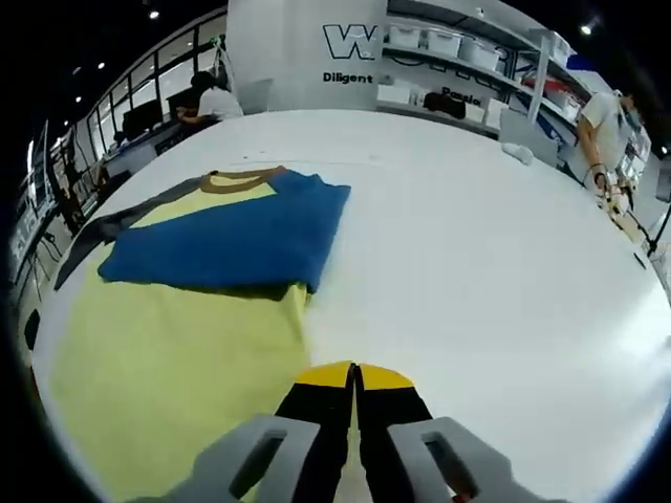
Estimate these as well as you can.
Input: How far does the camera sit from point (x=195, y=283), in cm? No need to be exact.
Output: 15 cm or so.
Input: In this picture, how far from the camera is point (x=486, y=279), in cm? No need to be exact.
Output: It's 17 cm away.
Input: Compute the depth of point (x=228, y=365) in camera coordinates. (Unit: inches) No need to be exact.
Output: 4 in.
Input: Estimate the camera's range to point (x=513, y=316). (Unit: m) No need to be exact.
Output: I'd estimate 0.14 m.
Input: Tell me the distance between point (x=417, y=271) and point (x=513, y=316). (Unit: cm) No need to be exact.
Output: They're about 10 cm apart.
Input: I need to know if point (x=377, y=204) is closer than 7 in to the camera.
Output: No.
